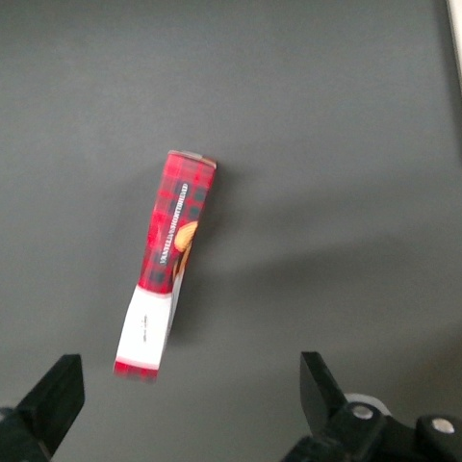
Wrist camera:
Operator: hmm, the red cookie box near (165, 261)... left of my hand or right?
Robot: left
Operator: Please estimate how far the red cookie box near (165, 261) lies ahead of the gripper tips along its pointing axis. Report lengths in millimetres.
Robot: approximately 156 millimetres
